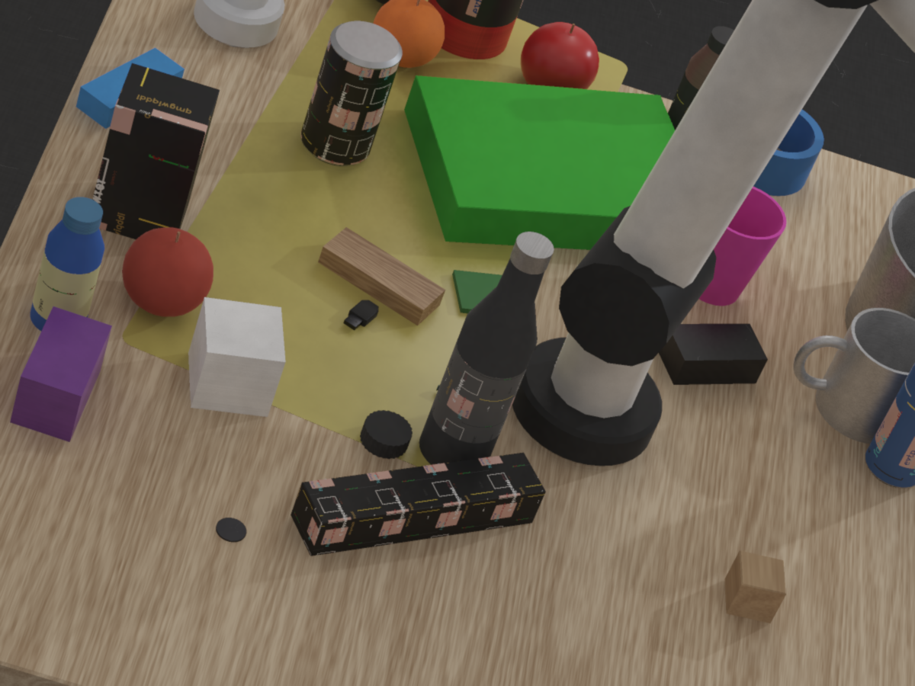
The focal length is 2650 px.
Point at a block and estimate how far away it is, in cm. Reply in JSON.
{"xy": [60, 374], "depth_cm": 204.9}
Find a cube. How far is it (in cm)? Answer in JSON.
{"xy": [236, 357], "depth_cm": 210.1}
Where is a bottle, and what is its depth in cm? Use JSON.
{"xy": [488, 360], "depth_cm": 207.7}
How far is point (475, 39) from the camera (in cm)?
257.0
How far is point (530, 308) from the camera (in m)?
2.06
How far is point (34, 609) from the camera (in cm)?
194.1
